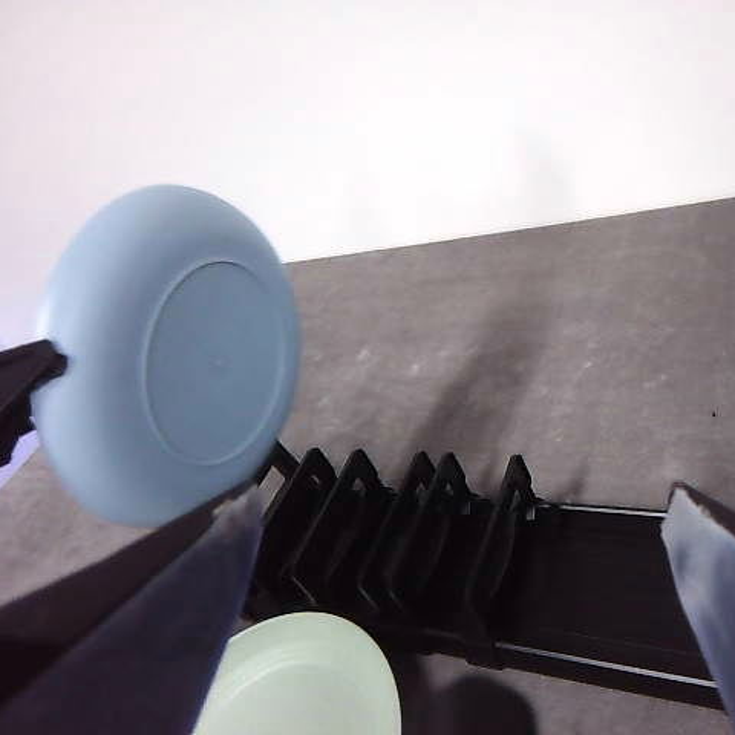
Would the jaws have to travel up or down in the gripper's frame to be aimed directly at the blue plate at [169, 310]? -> down
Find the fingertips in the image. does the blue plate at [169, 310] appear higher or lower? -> higher
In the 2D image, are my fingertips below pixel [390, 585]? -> no
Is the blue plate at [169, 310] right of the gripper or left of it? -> left
